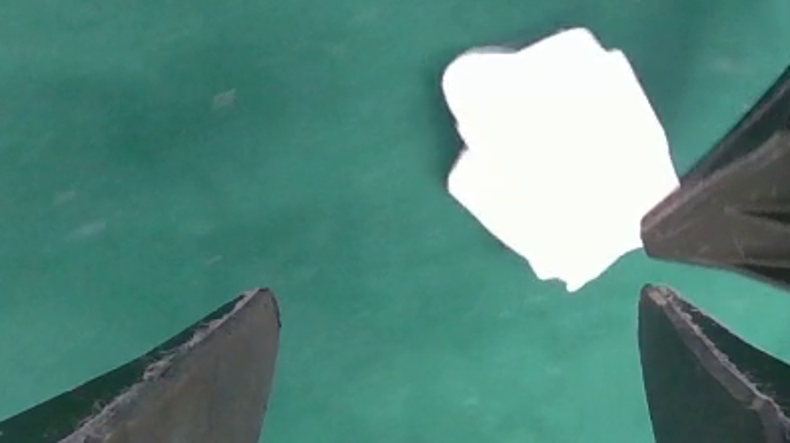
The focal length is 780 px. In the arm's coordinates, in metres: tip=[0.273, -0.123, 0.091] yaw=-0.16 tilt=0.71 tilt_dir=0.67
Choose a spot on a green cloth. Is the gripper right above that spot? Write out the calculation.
Green cloth: at (162, 118)
Spot straight below the gripper: (326, 173)
Gap right in the picture: about -0.039 m
Gap up in the picture: about 0.021 m
Picture right, in the arm's axes = (cos(yaw), sin(yaw)) = (cos(-0.16), sin(-0.16)) = (0.987, -0.159)
Picture up, in the arm's axes = (-sin(yaw), cos(yaw)) = (0.159, 0.987)
Move = gap right * picture right + gap up * picture up = -0.039 * (0.987, -0.159) + 0.021 * (0.159, 0.987) = (-0.035, 0.027) m
New position = tip + move = (0.273, -0.123) + (-0.035, 0.027) = (0.238, -0.096) m
Distance to move = sqrt((-0.035)^2 + 0.027^2) = 0.044 m
Lined up (within 0.02 m)? 0.044 >= 0.02, so no
